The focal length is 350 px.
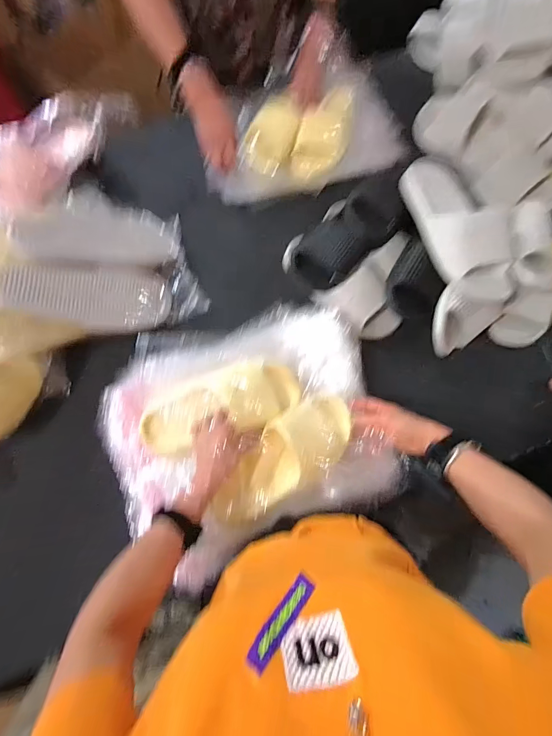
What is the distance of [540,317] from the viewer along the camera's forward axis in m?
0.637

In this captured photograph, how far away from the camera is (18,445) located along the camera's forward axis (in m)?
0.620

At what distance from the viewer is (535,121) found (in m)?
0.729

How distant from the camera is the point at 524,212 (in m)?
0.579

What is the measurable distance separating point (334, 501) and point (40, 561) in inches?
23.87

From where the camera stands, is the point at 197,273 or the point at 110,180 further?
the point at 110,180

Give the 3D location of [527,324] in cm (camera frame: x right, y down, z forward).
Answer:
(46.5, -8.0, 64.0)

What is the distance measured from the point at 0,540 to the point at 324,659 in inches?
27.84

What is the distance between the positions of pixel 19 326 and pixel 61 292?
88 mm

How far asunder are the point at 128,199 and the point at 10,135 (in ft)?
0.749

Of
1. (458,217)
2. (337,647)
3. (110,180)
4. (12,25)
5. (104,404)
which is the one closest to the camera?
(337,647)

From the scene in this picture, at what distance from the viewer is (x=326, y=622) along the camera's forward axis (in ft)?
0.730

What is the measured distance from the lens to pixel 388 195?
25.39 inches

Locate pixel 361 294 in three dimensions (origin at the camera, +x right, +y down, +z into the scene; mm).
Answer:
(159, -138, 647)

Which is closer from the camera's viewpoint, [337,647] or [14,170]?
[337,647]

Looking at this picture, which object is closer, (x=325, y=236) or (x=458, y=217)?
(x=458, y=217)

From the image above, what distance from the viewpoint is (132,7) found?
0.646m

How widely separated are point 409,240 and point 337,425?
1.210 ft

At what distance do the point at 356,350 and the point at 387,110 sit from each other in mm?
640

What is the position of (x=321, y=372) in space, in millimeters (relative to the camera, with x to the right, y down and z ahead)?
(78, 9, 597)

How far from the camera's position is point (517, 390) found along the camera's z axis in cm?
64.8

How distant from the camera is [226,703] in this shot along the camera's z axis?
0.192 metres

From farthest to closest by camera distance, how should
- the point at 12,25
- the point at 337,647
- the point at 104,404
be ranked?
1. the point at 12,25
2. the point at 104,404
3. the point at 337,647
